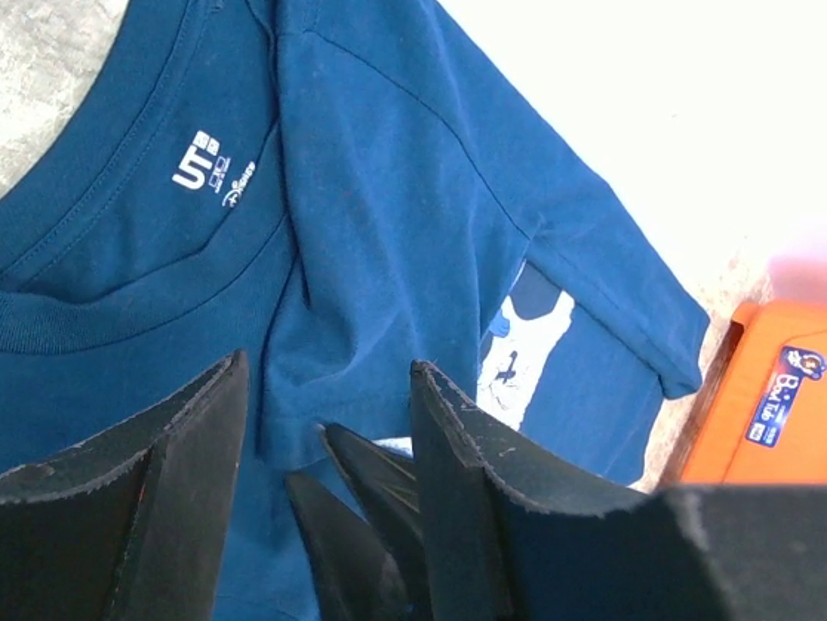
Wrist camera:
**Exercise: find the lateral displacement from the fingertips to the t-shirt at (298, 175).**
17 millimetres to the left

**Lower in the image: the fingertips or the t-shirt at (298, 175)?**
The fingertips

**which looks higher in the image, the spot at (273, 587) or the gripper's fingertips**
The gripper's fingertips

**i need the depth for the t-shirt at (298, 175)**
About 242 millimetres

